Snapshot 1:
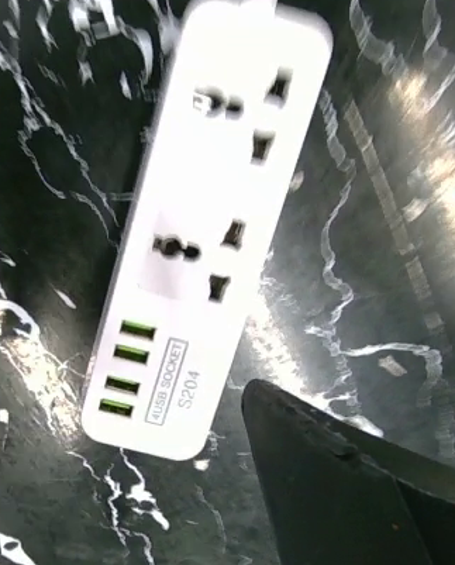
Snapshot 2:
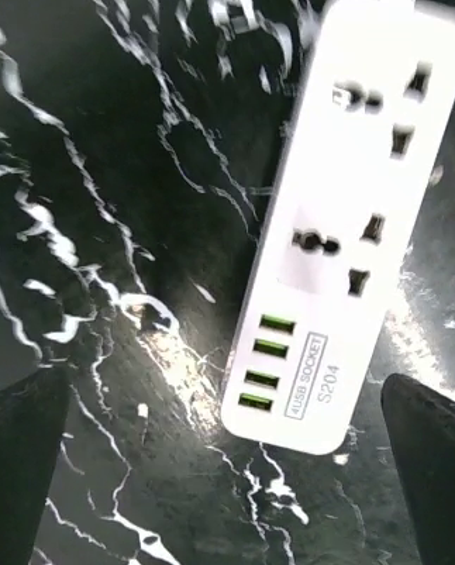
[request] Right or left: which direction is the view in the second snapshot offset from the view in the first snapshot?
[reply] left
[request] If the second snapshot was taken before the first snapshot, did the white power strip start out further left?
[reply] no
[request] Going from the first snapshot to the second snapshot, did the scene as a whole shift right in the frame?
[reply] yes
